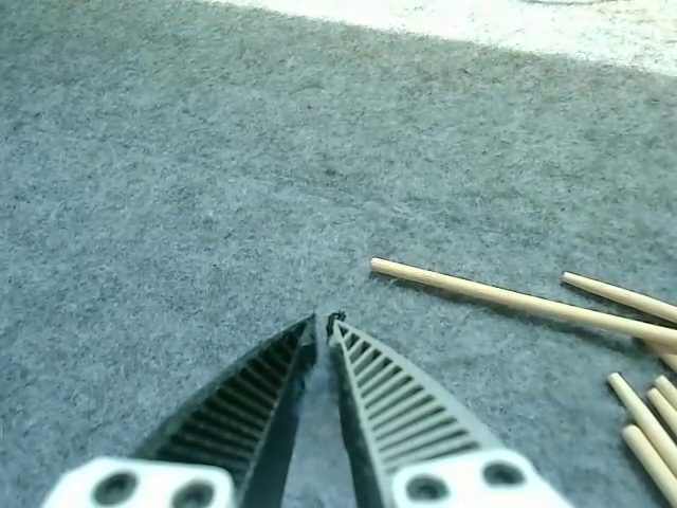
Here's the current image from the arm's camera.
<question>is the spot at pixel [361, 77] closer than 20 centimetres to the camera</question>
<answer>nope</answer>
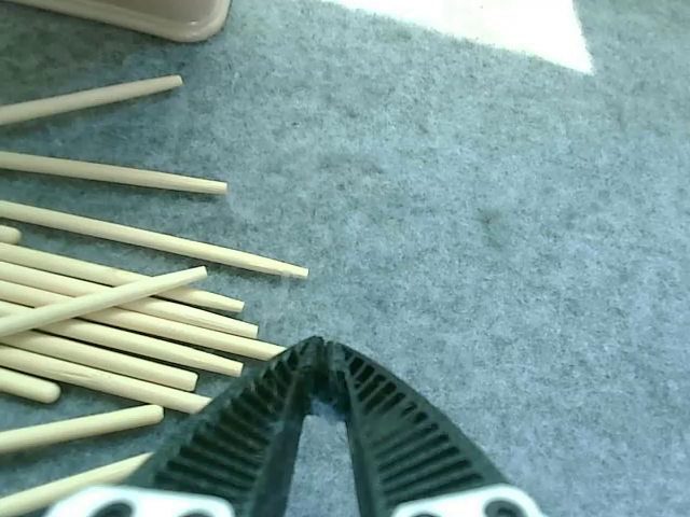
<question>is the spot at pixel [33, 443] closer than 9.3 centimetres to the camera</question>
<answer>nope</answer>
